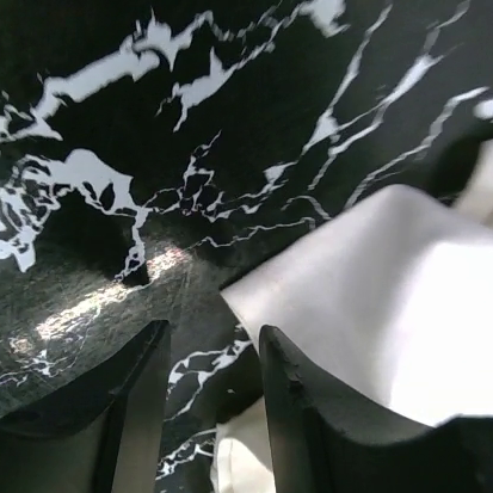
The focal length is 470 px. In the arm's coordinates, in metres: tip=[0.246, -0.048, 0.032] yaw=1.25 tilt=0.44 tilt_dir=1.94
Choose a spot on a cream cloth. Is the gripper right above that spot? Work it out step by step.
Cream cloth: pixel (445, 310)
Spot straight below the gripper: (193, 300)
Gap right in the image ≈ 0.077 m
Gap up in the image ≈ 0.004 m
Image right, in the arm's axes = (cos(yaw), sin(yaw)) = (cos(1.25), sin(1.25)) = (0.315, 0.949)
Image up, in the arm's axes = (-sin(yaw), cos(yaw)) = (-0.949, 0.315)
Move = gap right × image right + gap up × image up = 0.077 × (0.315, 0.949) + 0.004 × (-0.949, 0.315) = (0.020, 0.074) m
Target = tip + move = (0.246, -0.048) + (0.020, 0.074) = (0.266, 0.026) m
Distance to move = √(0.020² + 0.074²) = 0.077 m
Lined up (within 0.02 m)? 0.077 ≥ 0.02, so no
